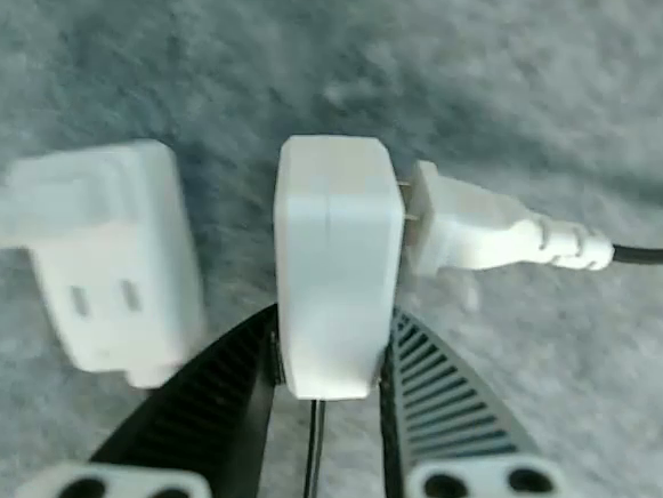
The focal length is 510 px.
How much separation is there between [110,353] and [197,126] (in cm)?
7.3

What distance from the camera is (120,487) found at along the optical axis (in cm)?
7.4

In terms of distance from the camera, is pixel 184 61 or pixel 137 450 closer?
pixel 137 450

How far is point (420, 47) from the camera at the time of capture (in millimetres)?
145

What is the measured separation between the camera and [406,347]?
110 mm

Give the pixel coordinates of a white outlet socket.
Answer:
[333, 250]

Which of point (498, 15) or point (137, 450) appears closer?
point (137, 450)

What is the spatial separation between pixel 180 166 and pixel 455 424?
0.12 meters

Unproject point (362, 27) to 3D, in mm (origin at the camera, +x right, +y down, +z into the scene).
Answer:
(9, -62, 146)

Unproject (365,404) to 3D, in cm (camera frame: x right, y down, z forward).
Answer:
(1.1, 5.1, 16.8)

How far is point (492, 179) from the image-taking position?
0.15 m

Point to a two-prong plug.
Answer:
[476,229]

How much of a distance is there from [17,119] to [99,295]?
78 millimetres

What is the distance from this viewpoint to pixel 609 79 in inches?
5.42

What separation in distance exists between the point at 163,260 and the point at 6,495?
0.502ft

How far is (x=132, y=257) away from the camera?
135 millimetres

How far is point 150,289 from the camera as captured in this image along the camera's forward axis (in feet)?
0.46

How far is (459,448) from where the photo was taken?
8.4 cm
